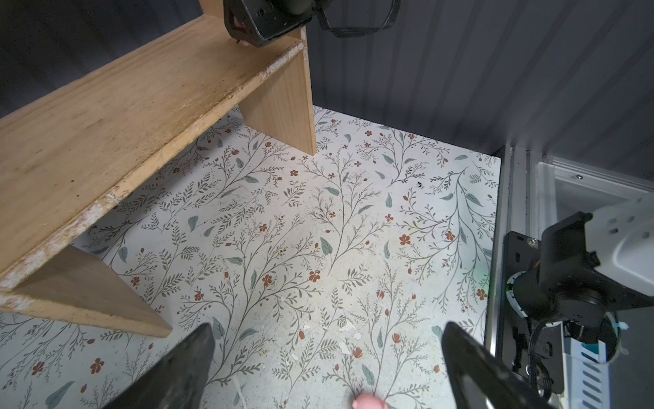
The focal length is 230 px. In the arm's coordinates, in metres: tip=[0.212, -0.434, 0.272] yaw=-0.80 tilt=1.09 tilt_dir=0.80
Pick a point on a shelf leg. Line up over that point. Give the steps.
Shelf leg: pixel (73, 290)
Spot straight below the gripper: (336, 367)
Gap right in the image ≈ -0.258 m
Gap up in the image ≈ 0.057 m
Image right, in the arm's axes = (cos(yaw), sin(yaw)) = (cos(-0.80), sin(-0.80)) = (0.697, -0.717)
Image up, in the arm's axes = (-sin(yaw), cos(yaw)) = (0.717, 0.697)
Move = gap right × image right + gap up × image up = -0.258 × (0.697, -0.717) + 0.057 × (0.717, 0.697) = (-0.139, 0.225) m
New position = tip + move = (0.212, -0.434) + (-0.139, 0.225) = (0.073, -0.209) m
Length of the move = √((-0.139)² + 0.225²) = 0.264 m
Lined up before moving (within 0.02 m)? 0.264 ≥ 0.02, so no
